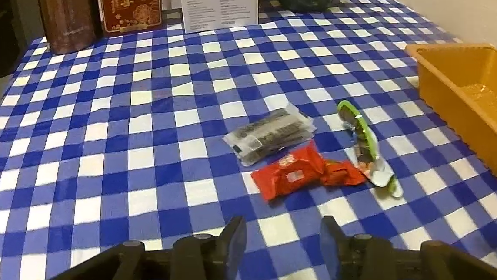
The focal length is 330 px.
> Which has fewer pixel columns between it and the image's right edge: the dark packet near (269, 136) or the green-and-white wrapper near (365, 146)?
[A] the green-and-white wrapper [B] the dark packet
[A]
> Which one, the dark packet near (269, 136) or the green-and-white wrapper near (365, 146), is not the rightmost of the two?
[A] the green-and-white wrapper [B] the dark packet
[B]
